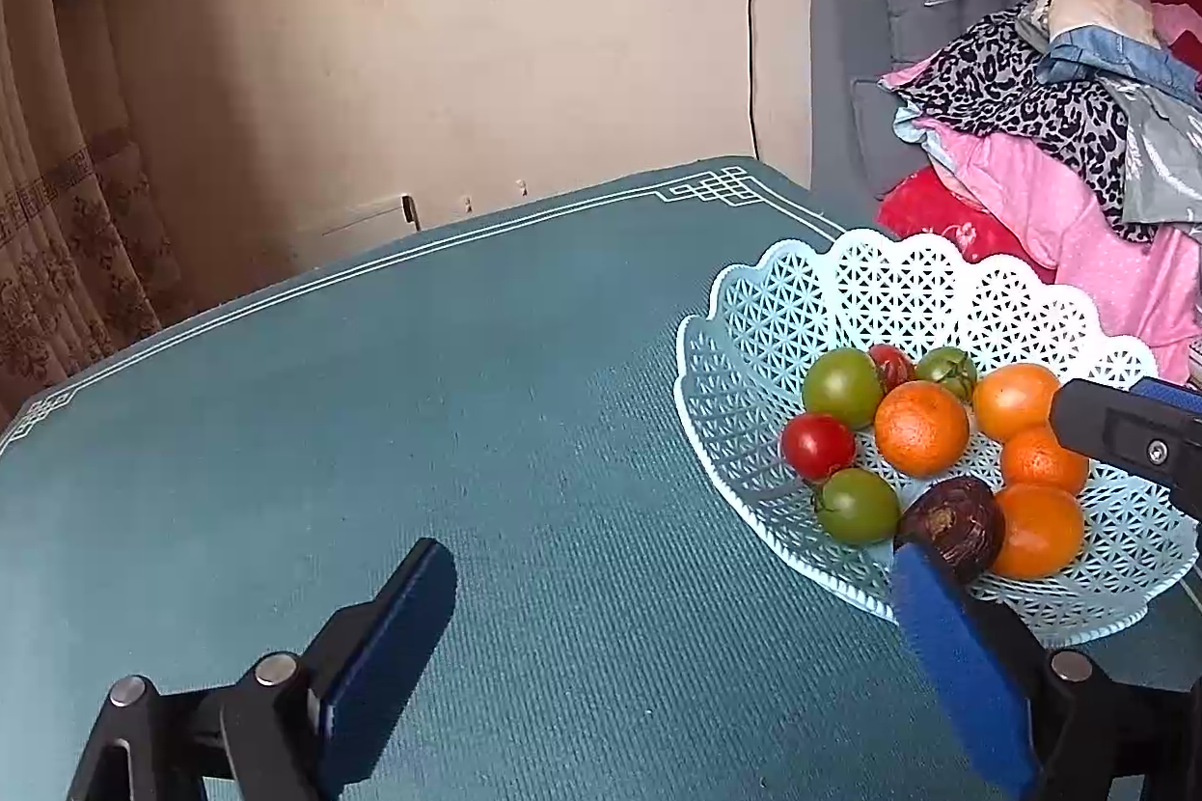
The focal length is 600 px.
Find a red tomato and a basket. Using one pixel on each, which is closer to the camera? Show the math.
Red tomato: pixel (817, 442), depth ≈ 21.5 cm
Basket: pixel (914, 293), depth ≈ 27.7 cm
Comparison: 21.5 < 27.7
Closer: red tomato
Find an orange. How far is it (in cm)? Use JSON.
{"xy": [918, 425], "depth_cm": 20.8}
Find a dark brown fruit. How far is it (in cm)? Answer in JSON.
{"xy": [956, 520], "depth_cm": 17.4}
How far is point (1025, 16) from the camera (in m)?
1.042
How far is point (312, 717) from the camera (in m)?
0.059
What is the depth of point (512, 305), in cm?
35.0
